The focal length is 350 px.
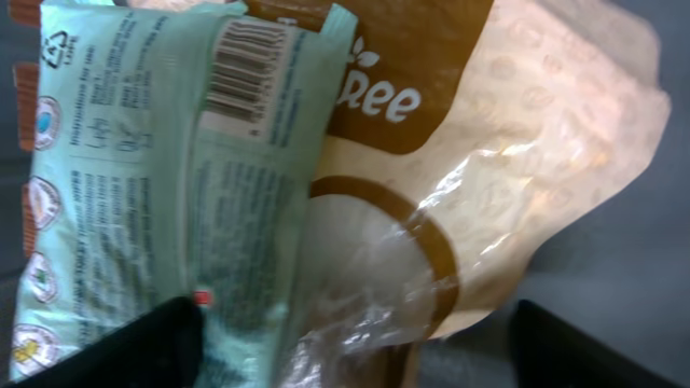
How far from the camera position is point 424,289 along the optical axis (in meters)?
0.082

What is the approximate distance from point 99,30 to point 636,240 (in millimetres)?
154

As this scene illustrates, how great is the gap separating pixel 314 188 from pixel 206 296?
0.035 m

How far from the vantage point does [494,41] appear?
0.246 feet

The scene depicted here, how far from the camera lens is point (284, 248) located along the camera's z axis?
7.9 cm

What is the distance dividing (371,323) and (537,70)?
0.224 feet

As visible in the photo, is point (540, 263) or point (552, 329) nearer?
point (552, 329)

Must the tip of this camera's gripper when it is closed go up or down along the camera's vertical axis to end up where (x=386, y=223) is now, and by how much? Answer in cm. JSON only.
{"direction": "up", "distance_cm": 2.7}

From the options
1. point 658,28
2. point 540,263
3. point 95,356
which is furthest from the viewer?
point 540,263

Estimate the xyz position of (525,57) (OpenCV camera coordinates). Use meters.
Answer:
(0.038, -0.029, 0.074)

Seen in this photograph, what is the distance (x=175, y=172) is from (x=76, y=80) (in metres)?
0.034

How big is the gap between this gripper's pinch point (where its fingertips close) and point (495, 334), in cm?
5.7

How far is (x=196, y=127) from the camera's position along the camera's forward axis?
3.03 inches

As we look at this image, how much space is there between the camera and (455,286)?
0.081 metres

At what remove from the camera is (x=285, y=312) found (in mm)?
80

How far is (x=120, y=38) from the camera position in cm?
8.1

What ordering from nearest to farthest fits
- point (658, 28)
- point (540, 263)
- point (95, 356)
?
point (95, 356) → point (658, 28) → point (540, 263)

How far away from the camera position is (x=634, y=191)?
0.099 meters

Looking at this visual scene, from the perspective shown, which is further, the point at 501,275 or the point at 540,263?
the point at 540,263

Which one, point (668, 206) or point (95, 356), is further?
point (668, 206)

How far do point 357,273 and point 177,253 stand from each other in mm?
42

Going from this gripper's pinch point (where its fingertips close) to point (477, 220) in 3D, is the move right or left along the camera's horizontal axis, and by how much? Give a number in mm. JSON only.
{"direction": "right", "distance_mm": 30}

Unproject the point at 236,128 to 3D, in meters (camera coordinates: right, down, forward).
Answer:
(-0.024, -0.014, 0.076)

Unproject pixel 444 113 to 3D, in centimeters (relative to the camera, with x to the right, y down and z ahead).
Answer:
(2.2, -1.8, 7.7)

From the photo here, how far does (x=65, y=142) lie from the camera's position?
82 mm

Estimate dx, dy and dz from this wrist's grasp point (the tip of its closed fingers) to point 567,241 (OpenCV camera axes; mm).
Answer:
(68, -19, 10)

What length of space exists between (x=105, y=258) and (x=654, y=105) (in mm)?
130
